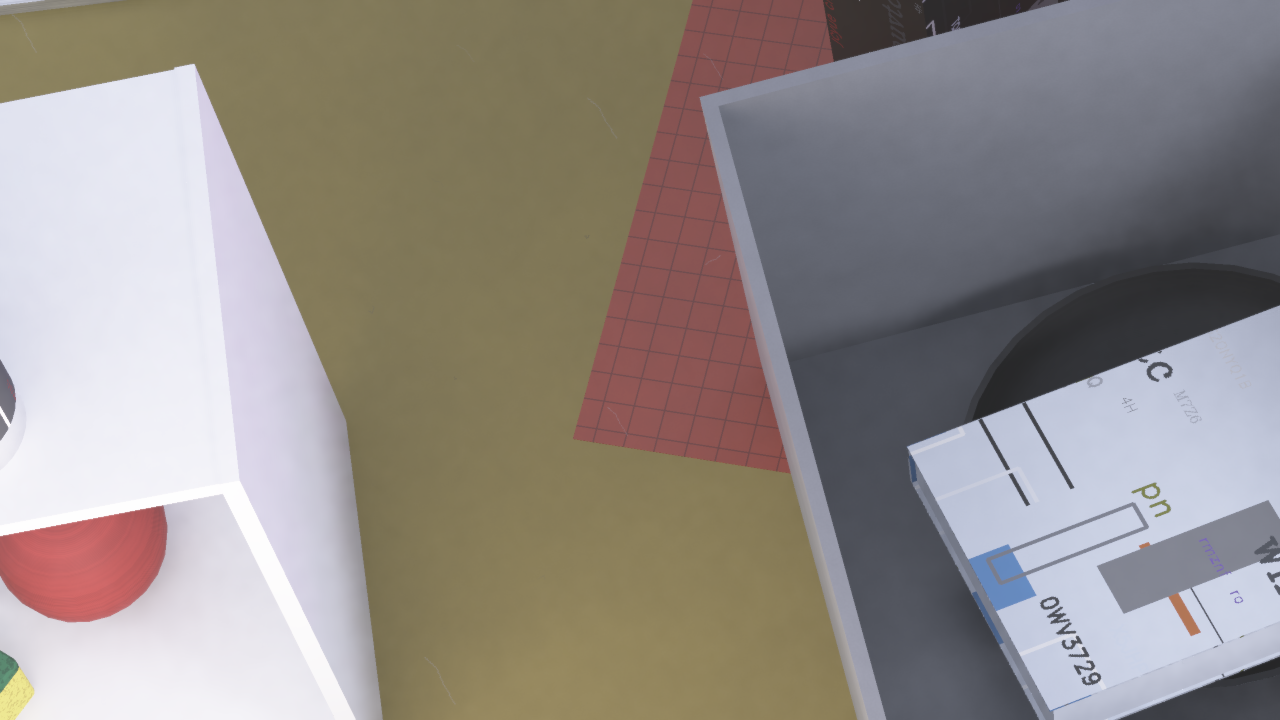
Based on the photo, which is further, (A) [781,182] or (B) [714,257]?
(B) [714,257]

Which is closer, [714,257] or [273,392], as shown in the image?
[273,392]

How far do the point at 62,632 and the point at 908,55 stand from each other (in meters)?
0.456

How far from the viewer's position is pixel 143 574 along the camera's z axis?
5.879 ft

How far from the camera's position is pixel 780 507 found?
1817mm

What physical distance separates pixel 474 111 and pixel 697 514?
23.2cm

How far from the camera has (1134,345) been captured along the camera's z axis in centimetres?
180.7

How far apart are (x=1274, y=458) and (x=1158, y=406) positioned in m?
0.053

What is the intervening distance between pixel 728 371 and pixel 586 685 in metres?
0.157

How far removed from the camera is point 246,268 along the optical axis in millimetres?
1641

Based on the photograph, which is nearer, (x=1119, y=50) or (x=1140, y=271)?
(x=1119, y=50)

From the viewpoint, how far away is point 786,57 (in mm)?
1922

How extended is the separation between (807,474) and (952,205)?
8.80 inches

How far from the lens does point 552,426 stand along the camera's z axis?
6.069 feet

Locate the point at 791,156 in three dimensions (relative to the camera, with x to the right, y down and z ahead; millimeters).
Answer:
(60, -81, 1700)

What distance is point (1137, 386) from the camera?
173.3 centimetres

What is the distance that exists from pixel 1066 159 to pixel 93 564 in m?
0.437

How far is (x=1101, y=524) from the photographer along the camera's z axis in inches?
66.62

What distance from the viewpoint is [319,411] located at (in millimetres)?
1780

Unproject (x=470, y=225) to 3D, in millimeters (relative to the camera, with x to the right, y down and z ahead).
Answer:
(-76, -60, 1903)

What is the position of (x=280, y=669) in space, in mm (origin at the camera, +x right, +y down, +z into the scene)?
(-152, 131, 1804)
